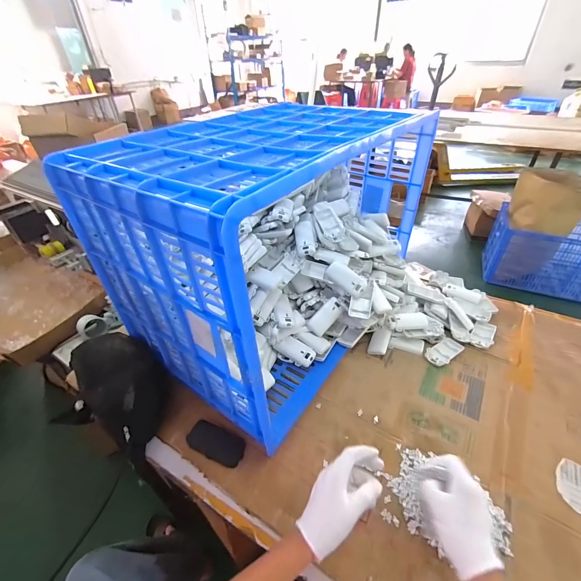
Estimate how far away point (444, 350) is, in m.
0.71
